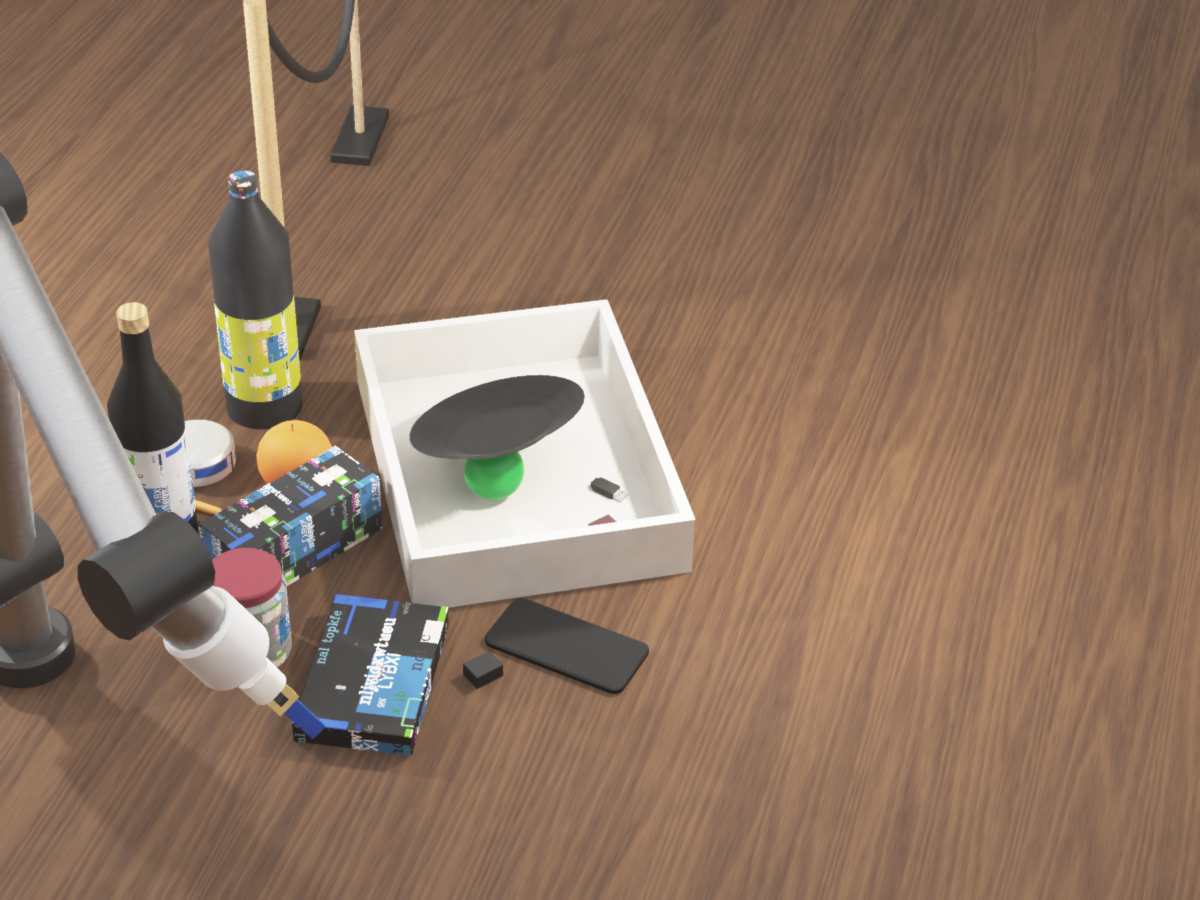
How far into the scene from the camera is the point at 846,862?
6.884 feet

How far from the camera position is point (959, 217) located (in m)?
2.94

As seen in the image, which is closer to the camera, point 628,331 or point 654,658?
point 654,658

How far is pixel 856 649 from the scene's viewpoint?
91.17 inches

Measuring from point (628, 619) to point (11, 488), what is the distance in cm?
64.4

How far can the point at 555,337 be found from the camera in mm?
2655

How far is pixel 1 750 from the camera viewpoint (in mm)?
2186

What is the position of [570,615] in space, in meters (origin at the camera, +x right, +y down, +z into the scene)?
(-0.031, 0.172, 2.335)

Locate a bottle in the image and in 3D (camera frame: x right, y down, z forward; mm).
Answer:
(255, 309), at (-378, -154, 2465)

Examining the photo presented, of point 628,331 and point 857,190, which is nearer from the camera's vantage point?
point 628,331

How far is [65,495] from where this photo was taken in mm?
2477

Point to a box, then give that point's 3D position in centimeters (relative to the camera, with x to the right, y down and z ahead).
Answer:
(302, 515), at (-31.1, 6.8, 234.7)

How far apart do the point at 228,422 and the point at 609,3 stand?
3.607 ft

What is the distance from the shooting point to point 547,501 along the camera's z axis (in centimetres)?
248.1

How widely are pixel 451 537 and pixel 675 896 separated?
53.7cm

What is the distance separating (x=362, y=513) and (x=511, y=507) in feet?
0.56

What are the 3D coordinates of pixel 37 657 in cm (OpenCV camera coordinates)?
(-55.9, 20.6, 223.5)

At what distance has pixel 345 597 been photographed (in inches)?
91.39
